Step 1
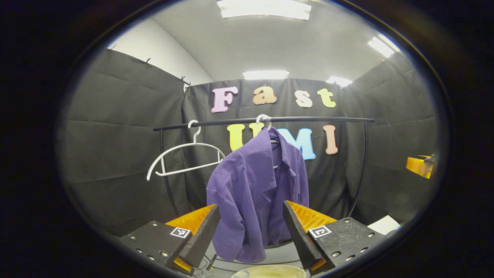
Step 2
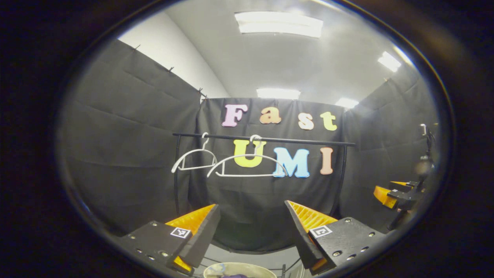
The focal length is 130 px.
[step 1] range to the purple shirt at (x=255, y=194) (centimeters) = 37.5
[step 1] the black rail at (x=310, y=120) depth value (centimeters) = 40.8
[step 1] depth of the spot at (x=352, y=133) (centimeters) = 91.1
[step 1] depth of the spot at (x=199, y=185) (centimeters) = 104.4
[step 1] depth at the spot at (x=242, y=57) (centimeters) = 211.8
